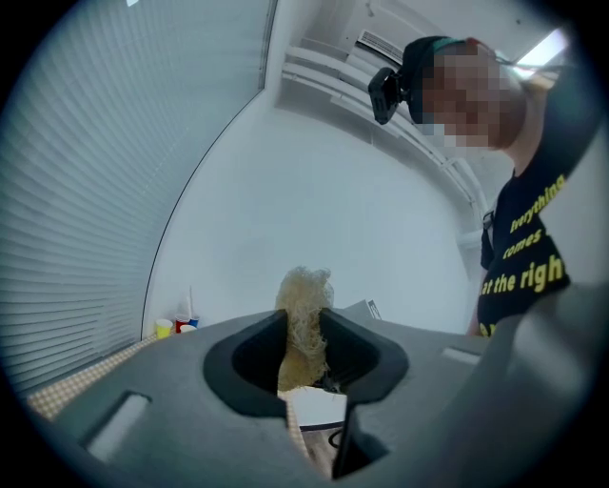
1. How far back from the lens is the spot at [362, 152]? I need it in m. No need to be exact.
Approx. 1.17m
2. Distance of the spot at [422, 139] from the lens? I need it in m. No need to be exact.
Approx. 1.06m
3. I need to know if the spot at [181, 179] is closer than 0.23m to the camera. (yes/no)
No
4. From the camera, how far is the spot at [403, 206]? I need it in m. No need to be exact.
Approx. 1.16m
5. At what distance from the camera does the spot at [245, 112] appear? I need it in m. No need to be exact.
Approx. 0.68m
6. How far back from the lens is the spot at [206, 320]? I need it in m. No need to be exact.
Approx. 0.63m
7. From where this photo was taken, how far away is the spot at [347, 235]? I need it in m. No need to be exact.
Approx. 0.93m
